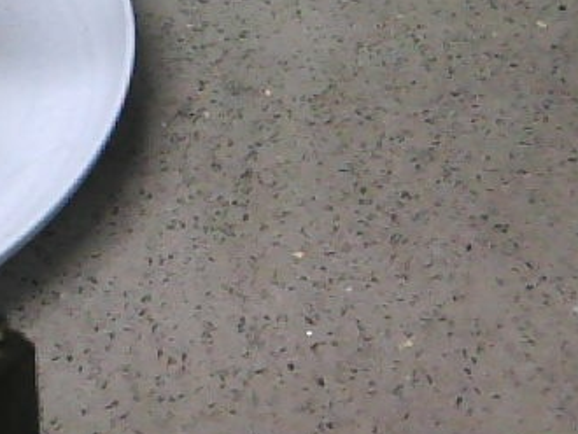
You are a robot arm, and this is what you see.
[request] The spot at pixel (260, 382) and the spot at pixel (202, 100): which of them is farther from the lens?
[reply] The spot at pixel (202, 100)
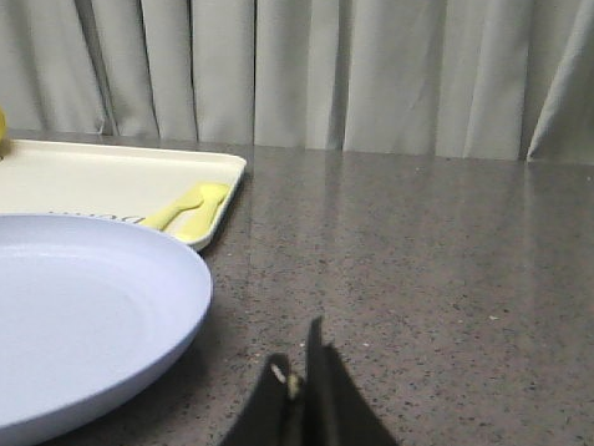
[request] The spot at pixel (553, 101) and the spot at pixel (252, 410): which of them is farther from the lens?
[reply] The spot at pixel (553, 101)
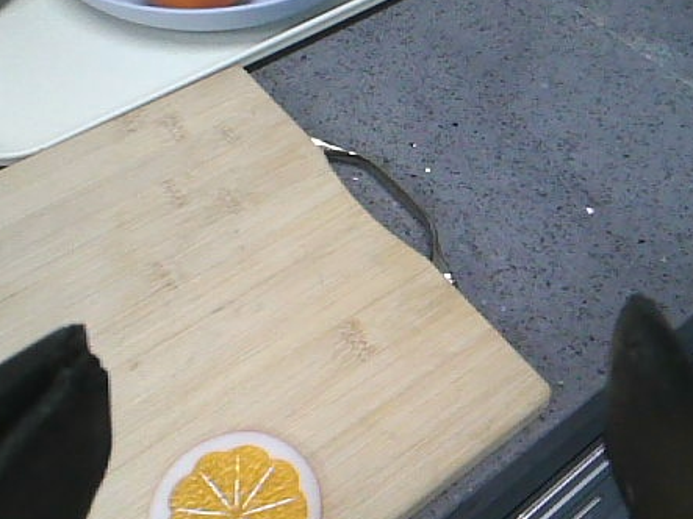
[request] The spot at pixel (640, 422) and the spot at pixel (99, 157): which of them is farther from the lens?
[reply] The spot at pixel (99, 157)
